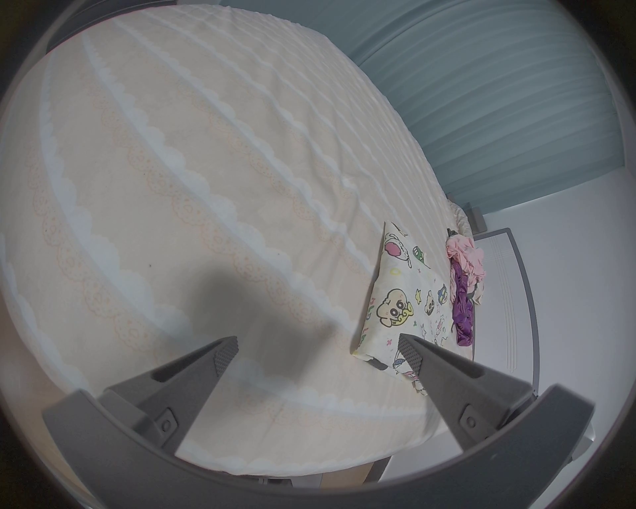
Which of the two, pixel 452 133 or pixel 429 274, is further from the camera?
pixel 452 133

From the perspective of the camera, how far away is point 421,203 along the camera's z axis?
47.0 cm

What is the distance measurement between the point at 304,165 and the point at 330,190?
42 mm

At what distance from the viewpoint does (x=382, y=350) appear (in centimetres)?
15.0

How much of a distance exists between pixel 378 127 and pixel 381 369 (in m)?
0.560

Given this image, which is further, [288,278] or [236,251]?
[288,278]

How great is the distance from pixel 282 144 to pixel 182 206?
123 mm

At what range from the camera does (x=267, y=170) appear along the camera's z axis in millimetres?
147

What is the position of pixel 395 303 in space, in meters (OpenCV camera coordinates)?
(0.082, 0.051, 0.168)

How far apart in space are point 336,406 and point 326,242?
162 millimetres

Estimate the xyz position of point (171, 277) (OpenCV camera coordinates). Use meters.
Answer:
(-0.086, 0.014, 0.083)

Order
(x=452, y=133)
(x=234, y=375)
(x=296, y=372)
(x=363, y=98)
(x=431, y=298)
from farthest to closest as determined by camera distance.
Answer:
(x=452, y=133) > (x=363, y=98) > (x=431, y=298) > (x=296, y=372) > (x=234, y=375)

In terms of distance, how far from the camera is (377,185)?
0.929ft

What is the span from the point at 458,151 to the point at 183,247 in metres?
1.708

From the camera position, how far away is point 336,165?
218mm

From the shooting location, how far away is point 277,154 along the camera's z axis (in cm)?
15.8

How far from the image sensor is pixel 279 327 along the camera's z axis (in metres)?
0.120

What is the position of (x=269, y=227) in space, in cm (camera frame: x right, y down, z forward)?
(-3.8, -2.2, 13.6)

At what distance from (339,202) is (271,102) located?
0.157 m

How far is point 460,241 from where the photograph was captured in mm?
623

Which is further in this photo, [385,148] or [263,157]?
[385,148]

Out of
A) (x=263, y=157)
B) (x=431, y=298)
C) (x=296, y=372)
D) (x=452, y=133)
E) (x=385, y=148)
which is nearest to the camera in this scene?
(x=296, y=372)

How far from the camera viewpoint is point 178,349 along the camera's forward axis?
0.075 m
